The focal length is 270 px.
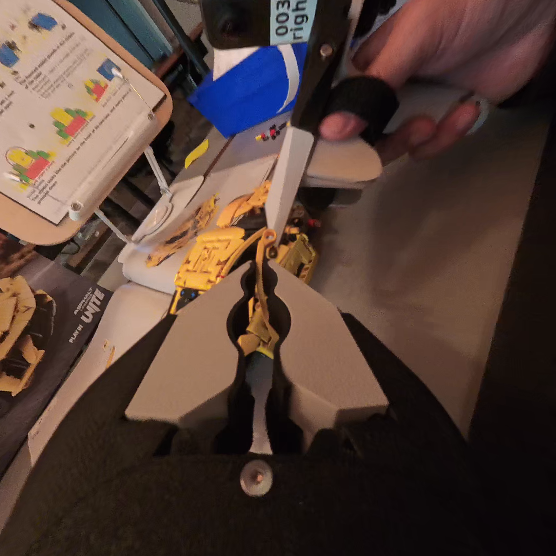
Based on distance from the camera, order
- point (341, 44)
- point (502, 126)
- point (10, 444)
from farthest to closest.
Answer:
point (10, 444)
point (502, 126)
point (341, 44)

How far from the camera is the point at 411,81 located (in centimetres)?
17.9

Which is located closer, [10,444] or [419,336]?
[419,336]

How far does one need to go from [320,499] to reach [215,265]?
0.18 m

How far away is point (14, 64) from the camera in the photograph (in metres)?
0.38

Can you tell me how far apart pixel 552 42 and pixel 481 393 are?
0.18 meters

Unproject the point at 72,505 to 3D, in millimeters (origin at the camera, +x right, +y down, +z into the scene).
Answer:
(-37, 41, 46)

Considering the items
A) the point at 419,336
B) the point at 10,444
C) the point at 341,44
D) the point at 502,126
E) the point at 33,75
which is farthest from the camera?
the point at 33,75

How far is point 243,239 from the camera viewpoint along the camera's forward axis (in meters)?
0.22

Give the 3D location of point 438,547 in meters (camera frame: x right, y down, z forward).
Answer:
(0.025, 0.042, 0.042)

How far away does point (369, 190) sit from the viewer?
0.27m

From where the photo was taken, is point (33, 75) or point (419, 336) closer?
point (419, 336)

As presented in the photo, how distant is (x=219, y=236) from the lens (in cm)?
23.7

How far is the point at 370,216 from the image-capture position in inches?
9.80

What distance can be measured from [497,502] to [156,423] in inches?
5.13

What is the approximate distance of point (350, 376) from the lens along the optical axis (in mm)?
74

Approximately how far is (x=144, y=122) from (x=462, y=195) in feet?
1.49

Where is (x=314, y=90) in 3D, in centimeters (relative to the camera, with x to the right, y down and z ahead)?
(1.8, -9.6, 14.5)

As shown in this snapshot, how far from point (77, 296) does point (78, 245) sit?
3417 millimetres

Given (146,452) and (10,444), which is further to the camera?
(10,444)

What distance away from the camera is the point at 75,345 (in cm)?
42.1

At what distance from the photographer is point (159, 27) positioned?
370.4 cm

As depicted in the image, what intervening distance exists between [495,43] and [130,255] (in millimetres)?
460
